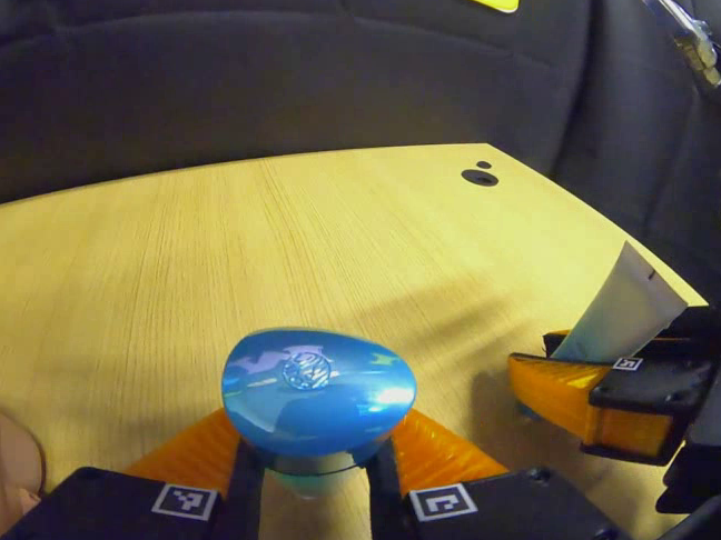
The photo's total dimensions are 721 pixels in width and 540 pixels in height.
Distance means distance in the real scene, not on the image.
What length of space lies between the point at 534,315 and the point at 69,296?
408 mm

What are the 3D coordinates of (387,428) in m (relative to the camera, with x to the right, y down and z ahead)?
(0.008, 0.047, 0.086)

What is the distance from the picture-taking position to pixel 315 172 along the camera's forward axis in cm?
44.2

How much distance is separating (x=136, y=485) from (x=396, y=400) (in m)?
0.075

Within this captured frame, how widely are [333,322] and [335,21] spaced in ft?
1.253

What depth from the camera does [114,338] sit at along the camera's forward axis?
0.718 feet

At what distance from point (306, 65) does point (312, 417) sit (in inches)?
17.01

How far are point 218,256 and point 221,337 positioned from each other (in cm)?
9.9

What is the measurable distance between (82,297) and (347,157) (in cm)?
39.3

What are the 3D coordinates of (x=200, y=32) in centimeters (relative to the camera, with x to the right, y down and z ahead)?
(-16.6, -29.0, 27.9)

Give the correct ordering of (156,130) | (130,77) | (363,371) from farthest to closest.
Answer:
(156,130) > (130,77) > (363,371)

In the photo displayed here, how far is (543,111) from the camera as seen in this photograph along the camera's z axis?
58.5cm

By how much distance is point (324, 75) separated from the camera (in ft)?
1.269

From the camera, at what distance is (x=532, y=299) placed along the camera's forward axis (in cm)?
30.7

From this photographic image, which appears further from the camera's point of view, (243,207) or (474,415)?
(243,207)

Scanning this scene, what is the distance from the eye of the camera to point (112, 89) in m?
0.285

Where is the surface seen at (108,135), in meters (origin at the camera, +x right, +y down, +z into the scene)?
(-0.300, -0.181, 0.326)

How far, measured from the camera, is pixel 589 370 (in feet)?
0.530

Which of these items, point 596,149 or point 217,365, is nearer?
point 217,365

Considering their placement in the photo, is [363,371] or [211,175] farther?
[211,175]

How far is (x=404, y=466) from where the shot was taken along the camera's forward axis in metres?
0.093

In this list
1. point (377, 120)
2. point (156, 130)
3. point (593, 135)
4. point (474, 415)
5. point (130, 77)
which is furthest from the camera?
point (593, 135)

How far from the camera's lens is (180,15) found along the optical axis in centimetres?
25.0
